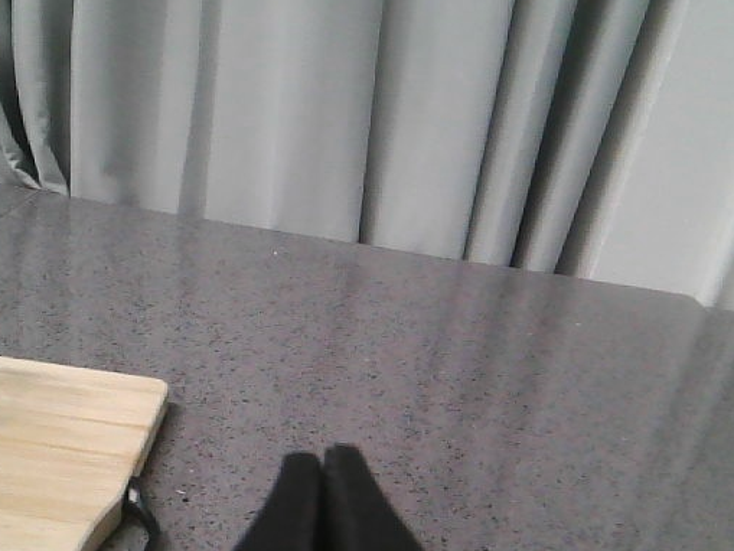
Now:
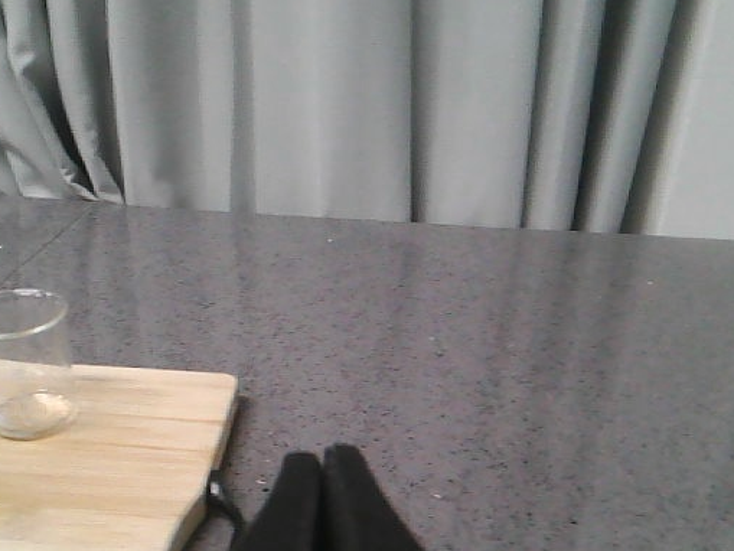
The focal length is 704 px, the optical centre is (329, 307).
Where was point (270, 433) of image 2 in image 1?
[196, 442]
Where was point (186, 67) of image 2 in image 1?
[146, 65]
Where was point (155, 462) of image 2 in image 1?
[73, 463]
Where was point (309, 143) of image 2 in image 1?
[264, 155]
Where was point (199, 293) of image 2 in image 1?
[138, 294]
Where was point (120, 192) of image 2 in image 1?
[65, 183]
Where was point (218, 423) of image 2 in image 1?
[144, 428]
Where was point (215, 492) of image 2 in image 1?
[133, 499]
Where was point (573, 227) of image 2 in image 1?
[511, 263]
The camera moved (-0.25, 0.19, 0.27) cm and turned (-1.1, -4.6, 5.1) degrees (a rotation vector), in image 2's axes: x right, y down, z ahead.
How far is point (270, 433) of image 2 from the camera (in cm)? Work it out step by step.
In image 1: (196, 442)
Lens distortion: small
Without the rotation = (196, 442) rotated by (1.1, 4.6, -5.1) degrees = (266, 435)
Disparity in x = 266 - 270 = -4 px, too small to triangulate
Estimated depth ~ 39.2 cm
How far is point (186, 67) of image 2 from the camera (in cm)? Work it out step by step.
In image 1: (146, 65)
Lens distortion: small
Without the rotation = (146, 65) rotated by (1.1, 4.6, -5.1) degrees = (183, 69)
Disparity in x = 183 - 186 = -3 px, too small to triangulate
Estimated depth ~ 68.7 cm
